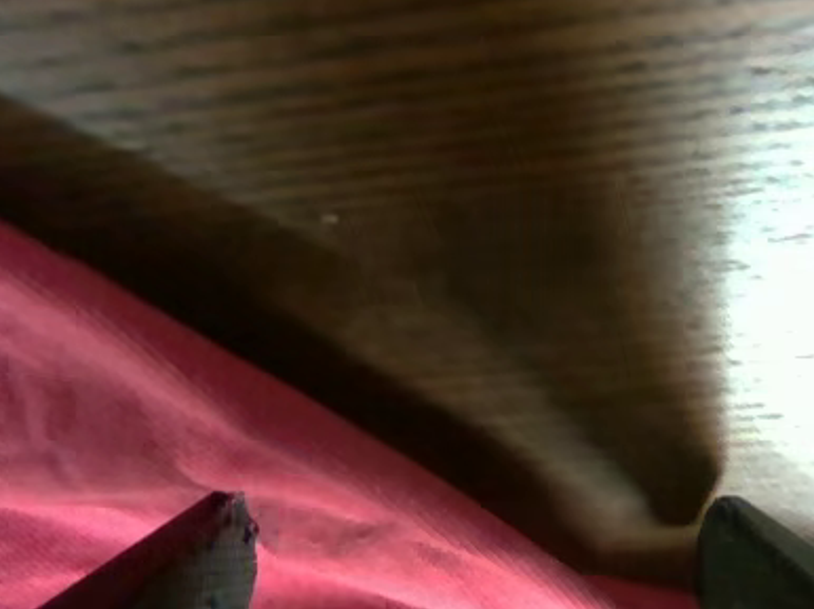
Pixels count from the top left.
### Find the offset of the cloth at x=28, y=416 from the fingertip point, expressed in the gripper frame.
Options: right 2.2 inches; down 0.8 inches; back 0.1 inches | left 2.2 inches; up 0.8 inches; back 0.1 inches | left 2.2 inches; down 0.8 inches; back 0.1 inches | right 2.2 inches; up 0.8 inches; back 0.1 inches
left 2.2 inches; up 0.8 inches; back 0.1 inches

